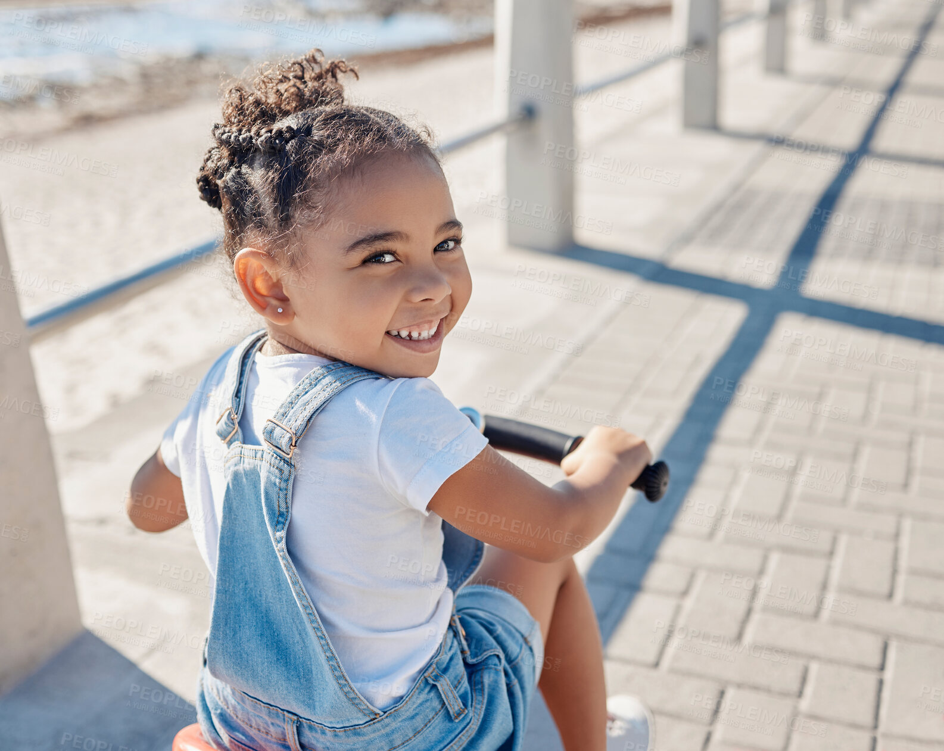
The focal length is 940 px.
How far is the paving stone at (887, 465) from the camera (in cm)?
336.9
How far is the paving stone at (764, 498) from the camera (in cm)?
319.3
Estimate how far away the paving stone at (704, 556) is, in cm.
288.1
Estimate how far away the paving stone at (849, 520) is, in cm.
304.3
